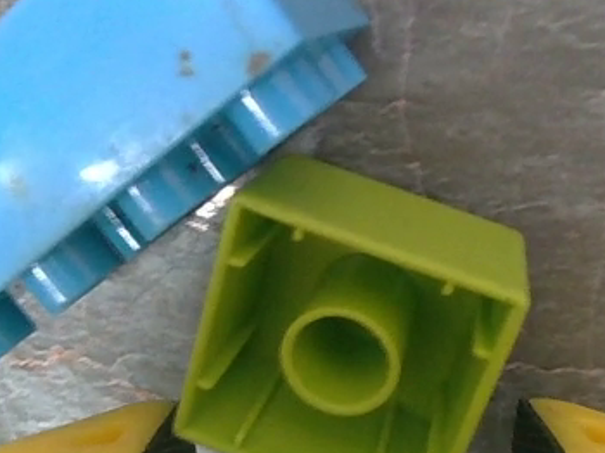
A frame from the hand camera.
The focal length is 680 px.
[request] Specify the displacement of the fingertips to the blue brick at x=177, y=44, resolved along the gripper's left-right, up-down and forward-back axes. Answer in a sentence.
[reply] For the tool tip to get to the blue brick at x=177, y=44, move it 0.6 in left, 2.2 in up and 0.3 in back.
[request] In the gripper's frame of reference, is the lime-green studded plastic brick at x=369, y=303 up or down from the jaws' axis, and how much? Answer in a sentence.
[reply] Aligning the fingers with the lime-green studded plastic brick at x=369, y=303, as seen in the wrist camera, takes a vertical move of 1.1 in up.
